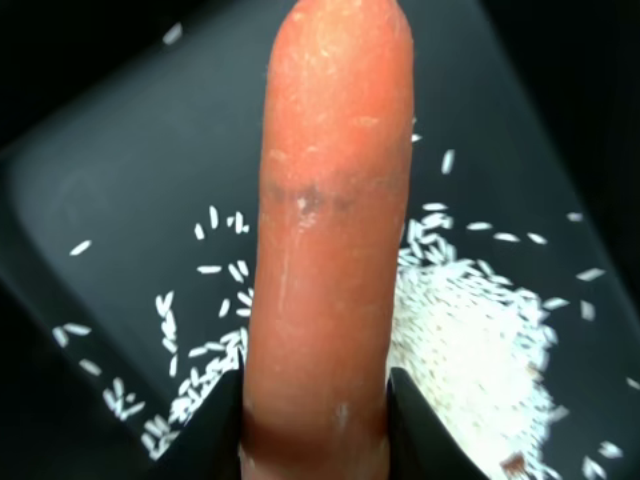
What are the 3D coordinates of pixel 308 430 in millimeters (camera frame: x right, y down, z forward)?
(-2, 33, 74)

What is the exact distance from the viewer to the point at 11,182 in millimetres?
126

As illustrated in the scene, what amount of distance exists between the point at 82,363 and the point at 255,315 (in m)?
0.092

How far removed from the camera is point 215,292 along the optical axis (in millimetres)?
136

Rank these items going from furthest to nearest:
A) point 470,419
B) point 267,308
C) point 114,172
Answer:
point 470,419
point 114,172
point 267,308

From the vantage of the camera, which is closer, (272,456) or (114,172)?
(272,456)

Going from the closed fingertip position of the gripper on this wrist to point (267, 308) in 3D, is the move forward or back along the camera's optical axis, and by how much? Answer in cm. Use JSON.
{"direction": "back", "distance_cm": 2.0}

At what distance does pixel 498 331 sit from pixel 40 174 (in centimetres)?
15.2

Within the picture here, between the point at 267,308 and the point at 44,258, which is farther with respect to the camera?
the point at 44,258

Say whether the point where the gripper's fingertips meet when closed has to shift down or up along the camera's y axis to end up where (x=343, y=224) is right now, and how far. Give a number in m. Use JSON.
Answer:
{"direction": "up", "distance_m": 0.037}

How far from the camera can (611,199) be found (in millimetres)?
128

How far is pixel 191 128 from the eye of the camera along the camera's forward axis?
0.127 m

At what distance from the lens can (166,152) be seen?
0.418ft

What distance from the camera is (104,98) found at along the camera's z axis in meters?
0.123

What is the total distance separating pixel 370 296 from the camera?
0.074m

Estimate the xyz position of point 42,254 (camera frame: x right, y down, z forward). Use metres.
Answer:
(-0.085, 0.004, 0.131)

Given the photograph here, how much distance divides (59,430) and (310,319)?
11.1 cm

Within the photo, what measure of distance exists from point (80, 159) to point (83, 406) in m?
0.079

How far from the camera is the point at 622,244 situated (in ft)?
0.445

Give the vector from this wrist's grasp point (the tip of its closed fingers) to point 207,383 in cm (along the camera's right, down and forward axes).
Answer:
(-3.6, 1.3, 4.7)

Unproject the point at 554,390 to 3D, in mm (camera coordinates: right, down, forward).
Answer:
(83, 53, 151)

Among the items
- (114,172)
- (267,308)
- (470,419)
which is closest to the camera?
(267,308)

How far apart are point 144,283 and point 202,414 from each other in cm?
7.3

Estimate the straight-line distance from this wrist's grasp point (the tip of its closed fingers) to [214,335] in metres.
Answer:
0.055

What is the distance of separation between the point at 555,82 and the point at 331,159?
88 millimetres

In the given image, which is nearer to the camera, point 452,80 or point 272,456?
point 272,456

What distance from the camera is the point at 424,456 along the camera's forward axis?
6.2 cm
